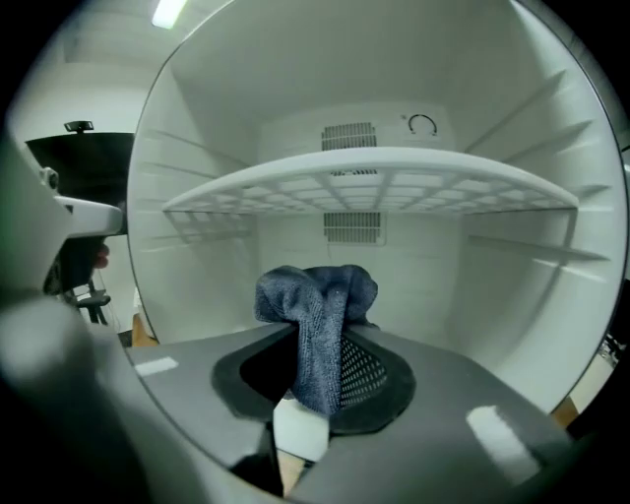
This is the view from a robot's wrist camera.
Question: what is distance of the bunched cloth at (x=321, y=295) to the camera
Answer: 9.5 centimeters.

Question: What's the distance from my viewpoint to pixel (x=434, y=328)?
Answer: 20.2 centimeters.

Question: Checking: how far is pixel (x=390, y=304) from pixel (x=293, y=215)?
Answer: 22.7 centimeters.

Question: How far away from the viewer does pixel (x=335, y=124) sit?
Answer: 20.7 centimeters.

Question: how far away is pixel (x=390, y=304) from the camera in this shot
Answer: 22.7 centimeters.

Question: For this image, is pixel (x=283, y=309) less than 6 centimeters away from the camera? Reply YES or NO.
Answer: NO.

